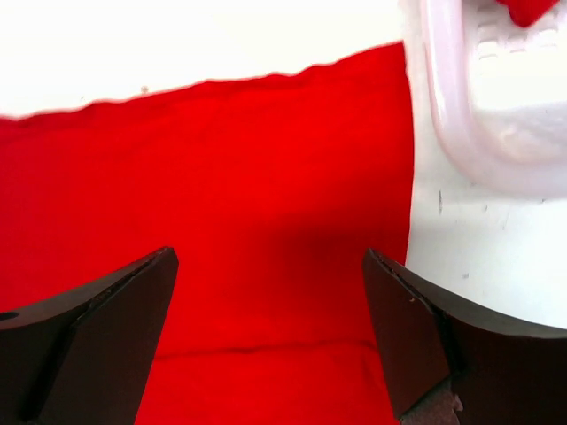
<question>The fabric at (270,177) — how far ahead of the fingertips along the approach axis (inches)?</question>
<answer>4</answer>
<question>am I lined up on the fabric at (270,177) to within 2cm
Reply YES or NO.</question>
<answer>NO.</answer>
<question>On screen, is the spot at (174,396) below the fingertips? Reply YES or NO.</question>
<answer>YES.</answer>
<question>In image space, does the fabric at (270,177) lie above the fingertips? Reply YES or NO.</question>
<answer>YES.</answer>
